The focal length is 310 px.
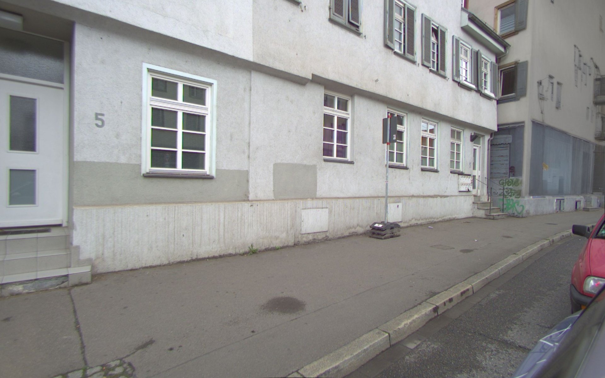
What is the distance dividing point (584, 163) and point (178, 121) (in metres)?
19.9

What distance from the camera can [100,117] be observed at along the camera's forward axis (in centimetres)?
449

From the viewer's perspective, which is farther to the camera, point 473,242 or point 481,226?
point 481,226

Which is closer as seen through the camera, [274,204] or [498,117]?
[274,204]

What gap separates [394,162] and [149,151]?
676 cm

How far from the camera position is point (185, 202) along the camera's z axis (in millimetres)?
5208

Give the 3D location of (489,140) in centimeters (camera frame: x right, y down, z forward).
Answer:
(827, -188, 1357)

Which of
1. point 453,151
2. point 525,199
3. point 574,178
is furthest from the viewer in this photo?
point 574,178

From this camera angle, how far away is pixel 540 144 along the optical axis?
45.8 feet

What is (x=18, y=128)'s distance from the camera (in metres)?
5.56

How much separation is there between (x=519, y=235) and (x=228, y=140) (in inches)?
311

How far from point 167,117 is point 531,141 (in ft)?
47.7

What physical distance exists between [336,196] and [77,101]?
5.27m

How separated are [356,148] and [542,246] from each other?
4.85 metres

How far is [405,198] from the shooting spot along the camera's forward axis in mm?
9343

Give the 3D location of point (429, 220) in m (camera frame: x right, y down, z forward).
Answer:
(4.30, 1.09, 10.26)

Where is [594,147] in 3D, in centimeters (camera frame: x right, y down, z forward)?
(1571, -195, 1660)

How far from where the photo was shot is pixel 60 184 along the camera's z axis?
495 cm

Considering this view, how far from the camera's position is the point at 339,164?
764cm

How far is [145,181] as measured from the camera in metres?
4.91

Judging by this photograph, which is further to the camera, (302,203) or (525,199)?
(525,199)

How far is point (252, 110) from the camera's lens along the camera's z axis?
6.06m

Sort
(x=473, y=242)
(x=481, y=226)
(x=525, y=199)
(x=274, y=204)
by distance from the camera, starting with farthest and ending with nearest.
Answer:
1. (x=525, y=199)
2. (x=481, y=226)
3. (x=473, y=242)
4. (x=274, y=204)
